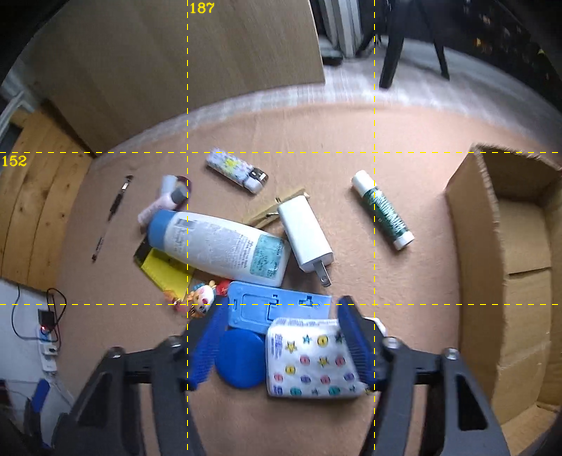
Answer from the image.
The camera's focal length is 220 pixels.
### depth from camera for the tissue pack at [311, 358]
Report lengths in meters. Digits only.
0.119

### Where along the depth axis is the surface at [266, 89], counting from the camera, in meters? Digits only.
0.251

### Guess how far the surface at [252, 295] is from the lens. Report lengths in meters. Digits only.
0.160

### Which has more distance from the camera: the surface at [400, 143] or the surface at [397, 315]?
surface at [400, 143]

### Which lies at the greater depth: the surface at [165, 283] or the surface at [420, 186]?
surface at [165, 283]

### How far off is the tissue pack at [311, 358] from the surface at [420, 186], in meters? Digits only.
0.169

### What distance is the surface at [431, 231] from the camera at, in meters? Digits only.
0.151

